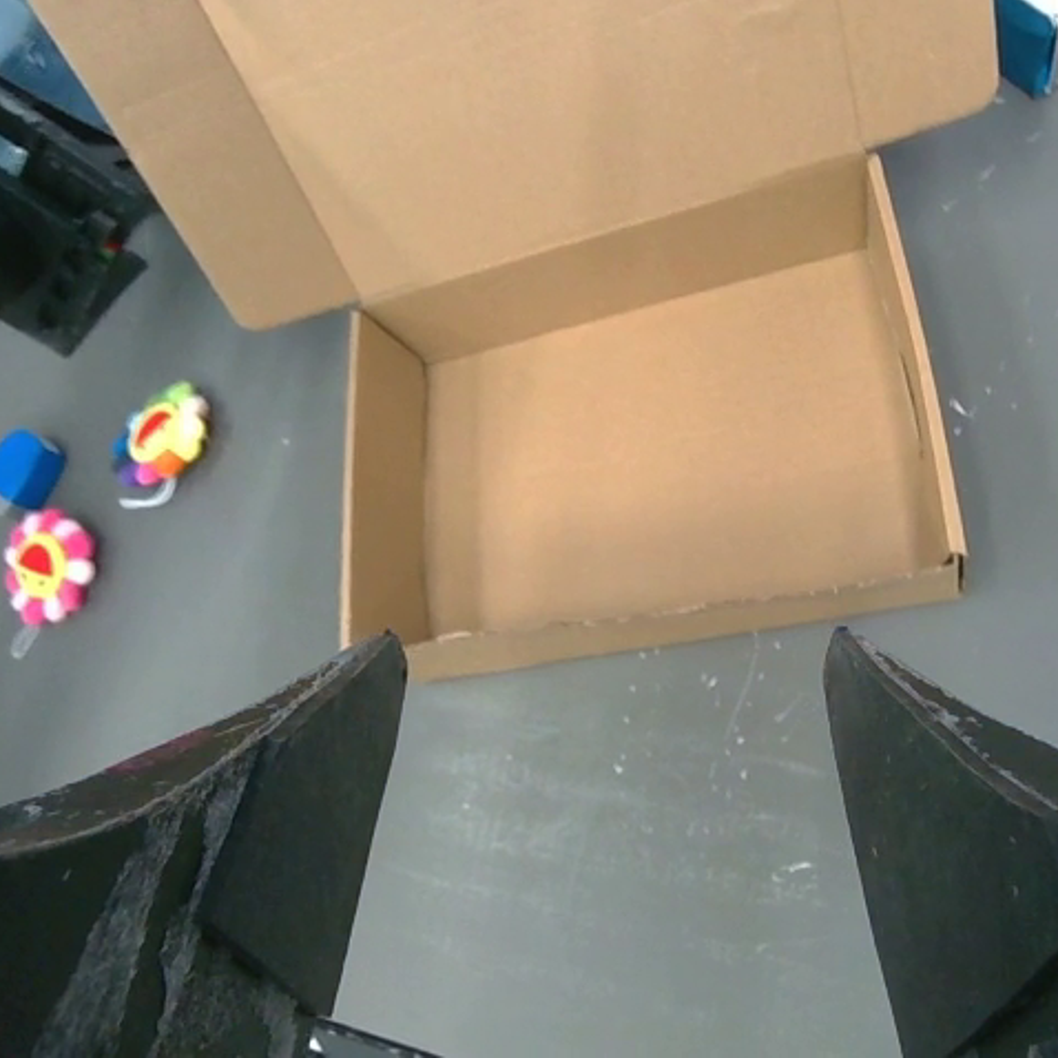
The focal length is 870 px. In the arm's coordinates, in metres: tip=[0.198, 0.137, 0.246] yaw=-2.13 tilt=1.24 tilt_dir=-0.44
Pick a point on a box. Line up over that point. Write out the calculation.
Box: at (598, 218)
Where the gripper would land: (809, 767)
Error right in the picture ≈ -0.070 m
Error up in the picture ≈ 0.240 m
Picture right, in the arm's axes = (cos(yaw), sin(yaw)) = (cos(-2.13), sin(-2.13)) = (-0.531, -0.848)
Picture up, in the arm's axes = (-sin(yaw), cos(yaw)) = (0.848, -0.531)
Move = error right · picture right + error up · picture up = -0.070 · (-0.531, -0.848) + 0.240 · (0.848, -0.531) = (0.241, -0.068) m
Target = tip + move = (0.198, 0.137) + (0.241, -0.068) = (0.439, 0.069) m
Distance to move = √(0.241² + (-0.068)²) = 0.250 m
Lined up before the move (within 0.02 m)? 0.250 ≥ 0.02, so no
